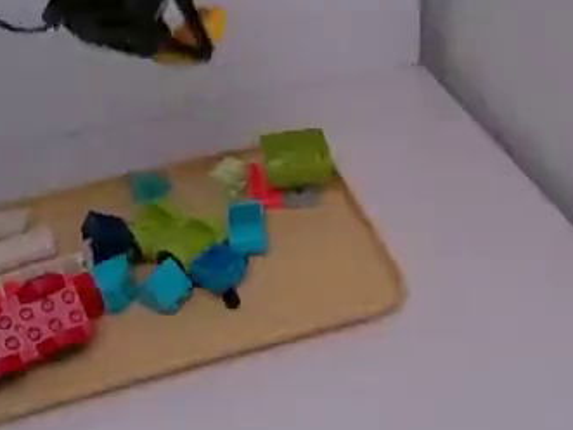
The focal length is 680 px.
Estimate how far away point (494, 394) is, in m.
0.46
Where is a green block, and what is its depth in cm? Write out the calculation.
Pixel: (298, 155)
Edges: (265, 162), (329, 155)
Apparent size = √((329 - 265)² + (162 - 155)²) = 64 px
Actual size ≈ 6.1 cm
Distance from the camera = focal length · actual size / apparent size = 680 · 6.1 / 64 = 64.8 cm
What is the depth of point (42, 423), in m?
0.47
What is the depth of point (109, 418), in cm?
47.4
